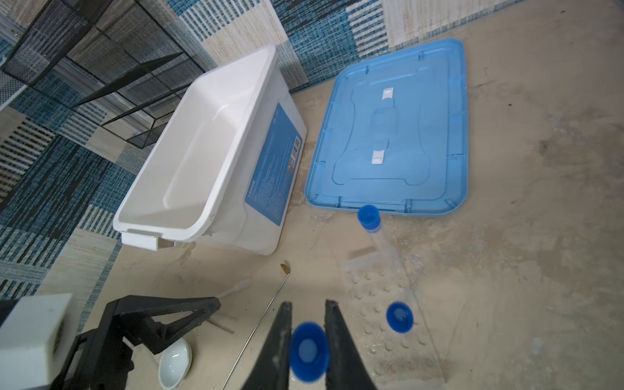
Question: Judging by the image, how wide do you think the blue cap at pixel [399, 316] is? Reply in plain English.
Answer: roughly 1.6 centimeters

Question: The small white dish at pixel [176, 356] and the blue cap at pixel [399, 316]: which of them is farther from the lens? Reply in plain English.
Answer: The small white dish is the more distant one.

